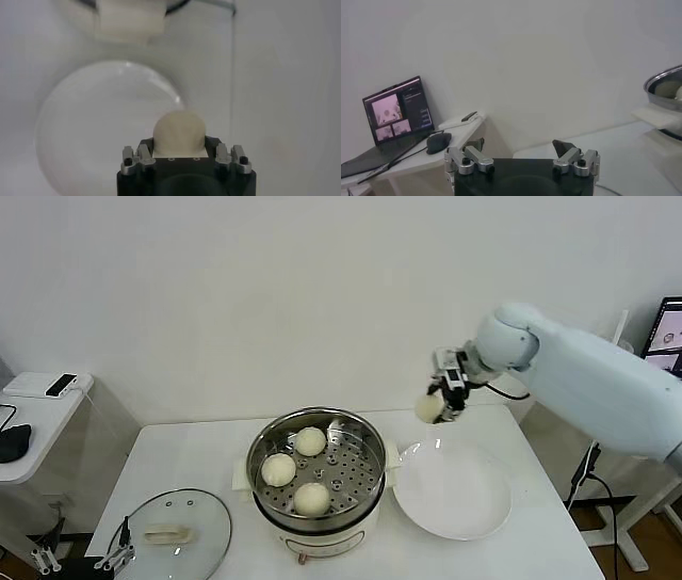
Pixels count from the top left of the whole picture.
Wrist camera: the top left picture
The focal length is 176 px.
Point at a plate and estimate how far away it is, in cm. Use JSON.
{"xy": [96, 128], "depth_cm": 38.2}
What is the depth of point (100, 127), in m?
0.385
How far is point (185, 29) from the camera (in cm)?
47.0
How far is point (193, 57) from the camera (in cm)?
47.9
